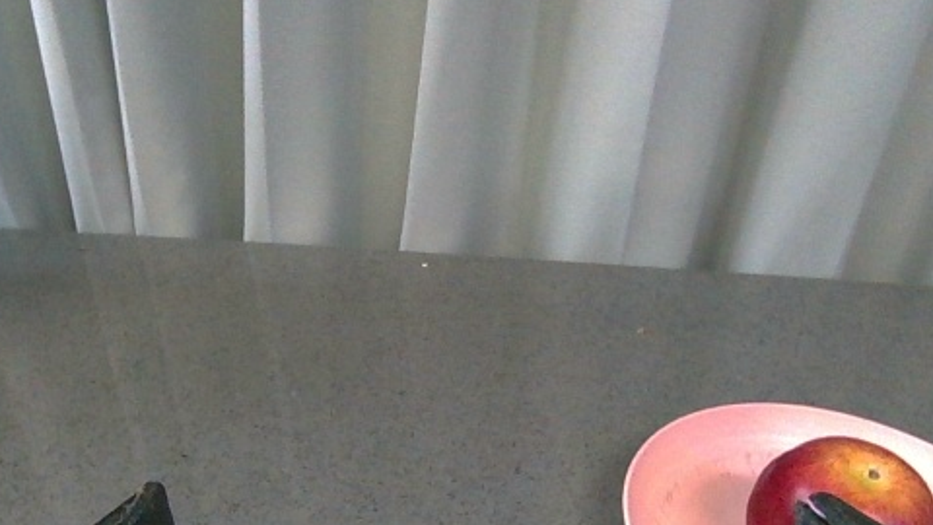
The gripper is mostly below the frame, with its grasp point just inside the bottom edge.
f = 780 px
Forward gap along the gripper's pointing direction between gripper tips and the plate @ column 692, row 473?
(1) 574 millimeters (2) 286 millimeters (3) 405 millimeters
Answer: 2
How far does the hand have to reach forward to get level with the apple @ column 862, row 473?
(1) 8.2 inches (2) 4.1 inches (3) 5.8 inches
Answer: 1
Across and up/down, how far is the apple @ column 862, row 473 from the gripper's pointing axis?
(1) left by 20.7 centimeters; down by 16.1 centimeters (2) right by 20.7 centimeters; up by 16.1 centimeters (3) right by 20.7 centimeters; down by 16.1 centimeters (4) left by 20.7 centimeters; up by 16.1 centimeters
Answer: 3
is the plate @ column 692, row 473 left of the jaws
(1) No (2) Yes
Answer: 1
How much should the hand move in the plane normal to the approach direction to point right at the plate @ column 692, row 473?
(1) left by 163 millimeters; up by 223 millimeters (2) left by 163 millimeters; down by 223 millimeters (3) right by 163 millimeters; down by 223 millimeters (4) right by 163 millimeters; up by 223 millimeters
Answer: 3
